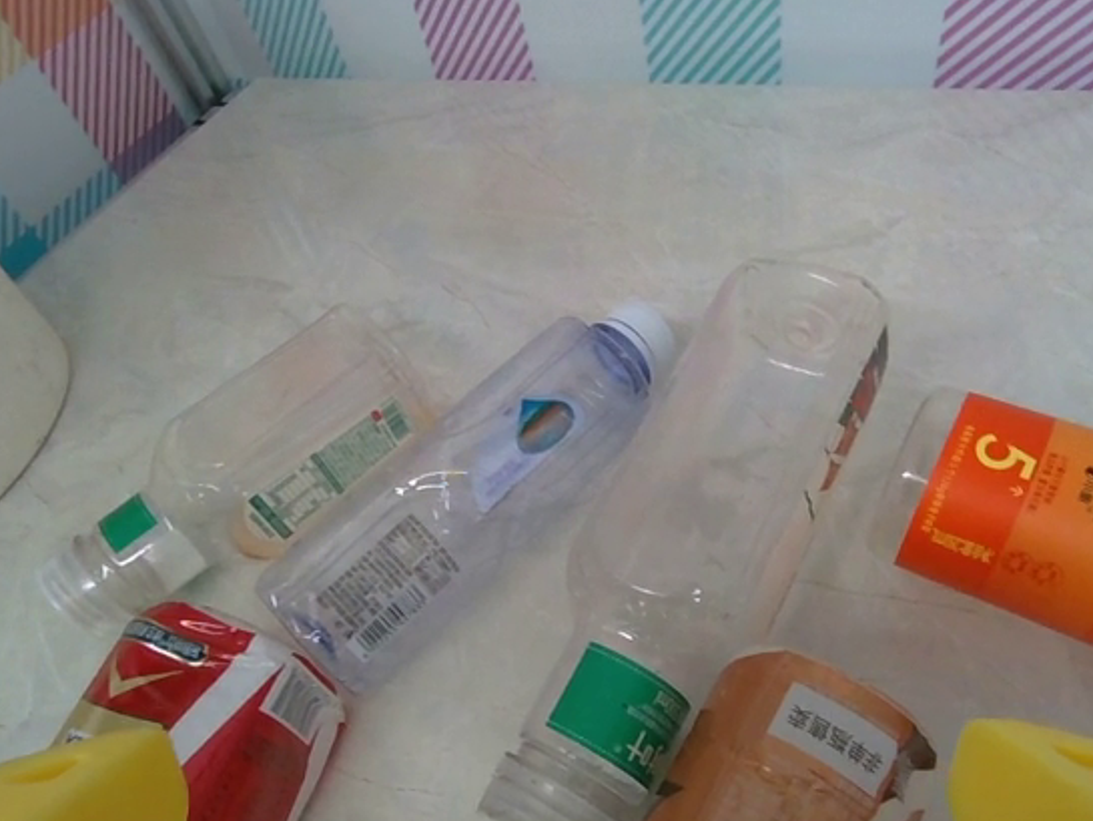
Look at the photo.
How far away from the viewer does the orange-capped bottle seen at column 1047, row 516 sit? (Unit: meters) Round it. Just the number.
0.21
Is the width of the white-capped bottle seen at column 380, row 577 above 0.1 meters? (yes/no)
no
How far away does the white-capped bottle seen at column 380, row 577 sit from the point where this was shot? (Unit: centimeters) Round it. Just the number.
25
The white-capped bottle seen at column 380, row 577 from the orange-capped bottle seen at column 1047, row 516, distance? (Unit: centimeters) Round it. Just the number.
19
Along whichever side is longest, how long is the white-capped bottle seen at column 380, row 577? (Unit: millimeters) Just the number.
178
